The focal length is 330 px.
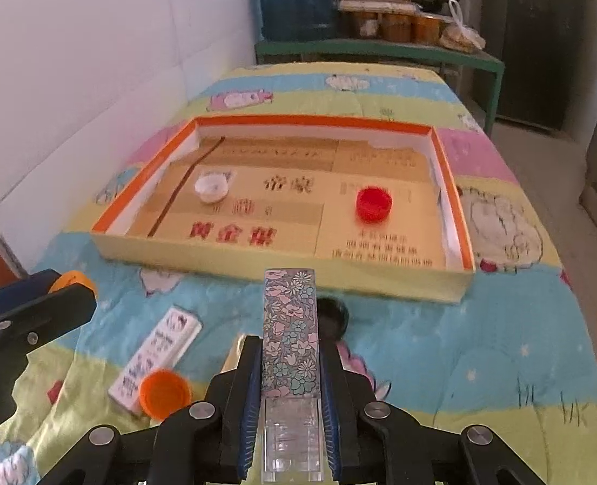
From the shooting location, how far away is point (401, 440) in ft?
0.213

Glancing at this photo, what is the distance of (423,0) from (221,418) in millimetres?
2295

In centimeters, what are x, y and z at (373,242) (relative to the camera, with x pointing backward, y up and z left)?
(-26.2, 0.0, -6.0)

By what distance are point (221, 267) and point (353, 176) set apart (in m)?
0.161

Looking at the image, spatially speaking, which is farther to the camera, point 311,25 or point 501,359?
point 311,25

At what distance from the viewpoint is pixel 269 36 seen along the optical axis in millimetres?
957

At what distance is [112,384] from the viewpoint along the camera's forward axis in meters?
0.181

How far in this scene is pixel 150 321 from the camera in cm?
21.7

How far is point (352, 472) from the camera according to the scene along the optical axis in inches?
2.47

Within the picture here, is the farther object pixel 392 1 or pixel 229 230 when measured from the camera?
pixel 392 1

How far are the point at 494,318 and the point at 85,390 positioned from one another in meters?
0.290

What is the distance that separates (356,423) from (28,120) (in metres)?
0.379

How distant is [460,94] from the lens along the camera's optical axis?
6.690ft

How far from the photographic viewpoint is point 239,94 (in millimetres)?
562

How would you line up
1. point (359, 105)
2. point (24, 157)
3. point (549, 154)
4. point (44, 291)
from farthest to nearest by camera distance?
1. point (549, 154)
2. point (359, 105)
3. point (24, 157)
4. point (44, 291)

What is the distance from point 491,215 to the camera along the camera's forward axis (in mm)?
284

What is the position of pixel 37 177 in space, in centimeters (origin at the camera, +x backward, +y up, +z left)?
(-26.8, 7.3, 27.5)

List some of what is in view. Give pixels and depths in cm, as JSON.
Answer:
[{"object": "long floral-patterned box", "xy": [289, 330], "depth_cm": 11.5}, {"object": "orange-rimmed box", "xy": [244, 261], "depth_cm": 22.7}]
